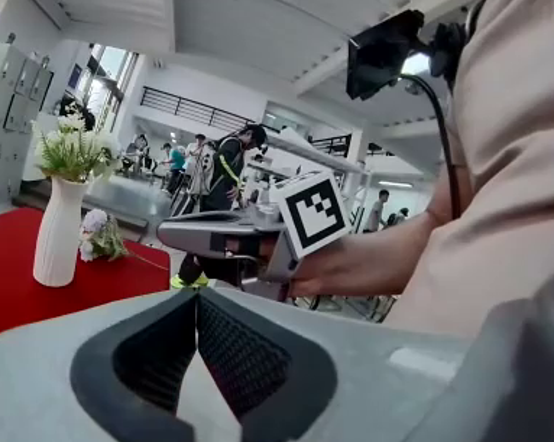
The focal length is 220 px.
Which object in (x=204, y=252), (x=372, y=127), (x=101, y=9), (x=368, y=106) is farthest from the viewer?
(x=372, y=127)

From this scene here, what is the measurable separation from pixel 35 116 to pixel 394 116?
542.0cm

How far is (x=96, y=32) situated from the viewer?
1.692 m

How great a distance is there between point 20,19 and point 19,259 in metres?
3.325

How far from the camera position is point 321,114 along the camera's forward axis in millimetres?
3588

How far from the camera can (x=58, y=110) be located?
5.999ft

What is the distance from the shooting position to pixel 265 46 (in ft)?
7.575

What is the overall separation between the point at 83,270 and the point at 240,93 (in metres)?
4.842

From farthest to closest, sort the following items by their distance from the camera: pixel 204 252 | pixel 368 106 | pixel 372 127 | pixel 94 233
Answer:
1. pixel 372 127
2. pixel 368 106
3. pixel 94 233
4. pixel 204 252

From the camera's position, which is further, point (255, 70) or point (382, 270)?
point (255, 70)

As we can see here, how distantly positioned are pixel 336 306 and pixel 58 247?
3.248 m

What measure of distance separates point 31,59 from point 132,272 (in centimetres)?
292.9

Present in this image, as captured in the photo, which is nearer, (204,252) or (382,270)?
(204,252)

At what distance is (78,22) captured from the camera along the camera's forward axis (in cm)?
149.4

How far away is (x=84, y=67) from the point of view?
2.396 metres

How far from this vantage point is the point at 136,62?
3074mm

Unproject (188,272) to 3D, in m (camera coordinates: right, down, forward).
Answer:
(-0.797, 0.510, 1.956)

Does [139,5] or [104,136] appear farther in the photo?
[139,5]

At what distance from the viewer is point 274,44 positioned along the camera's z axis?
222.2 cm

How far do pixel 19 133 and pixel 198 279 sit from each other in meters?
2.796

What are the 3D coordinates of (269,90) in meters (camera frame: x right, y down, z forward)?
(-0.007, -1.980, 3.047)

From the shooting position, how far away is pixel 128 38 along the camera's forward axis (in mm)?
1921

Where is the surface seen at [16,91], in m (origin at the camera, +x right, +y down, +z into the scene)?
(-2.674, -1.327, 0.960)
